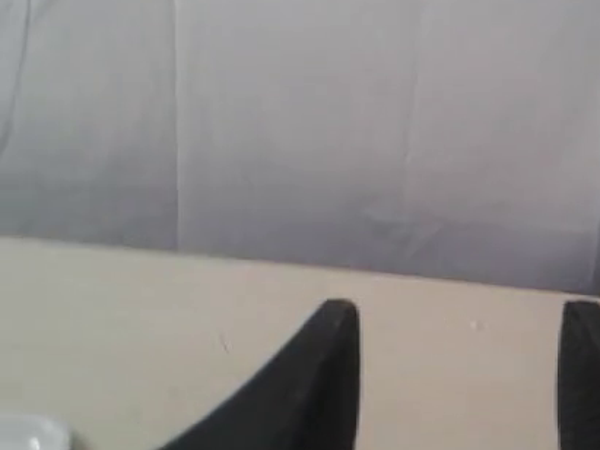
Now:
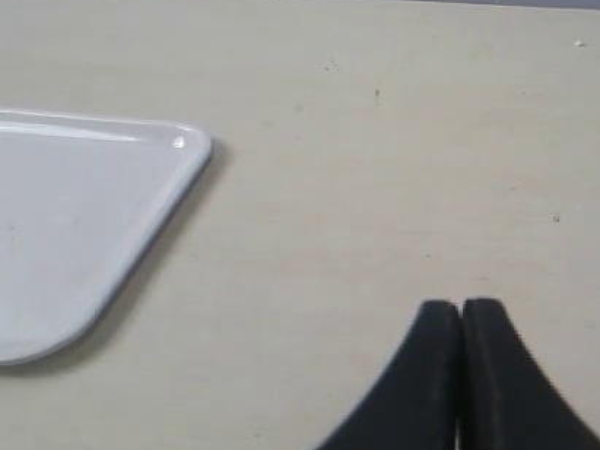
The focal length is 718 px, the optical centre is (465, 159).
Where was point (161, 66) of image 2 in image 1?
[35, 340]
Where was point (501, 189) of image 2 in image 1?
out of view
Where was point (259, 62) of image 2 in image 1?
[143, 337]
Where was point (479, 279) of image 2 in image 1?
out of view
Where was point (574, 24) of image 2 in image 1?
[471, 302]
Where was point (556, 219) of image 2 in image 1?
out of view
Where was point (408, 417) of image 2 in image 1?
on the gripper
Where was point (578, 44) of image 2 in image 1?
[474, 326]
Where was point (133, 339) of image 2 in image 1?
out of view
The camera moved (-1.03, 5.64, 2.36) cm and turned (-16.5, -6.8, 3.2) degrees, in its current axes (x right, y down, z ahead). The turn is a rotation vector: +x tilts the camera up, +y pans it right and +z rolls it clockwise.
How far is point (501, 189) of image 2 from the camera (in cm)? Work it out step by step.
Same point in image 1: out of view, so can't triangulate
Depth by eye ~ 43.5 cm
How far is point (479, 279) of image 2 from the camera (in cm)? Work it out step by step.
Same point in image 1: out of view, so can't triangulate
Depth by eye ~ 37.1 cm
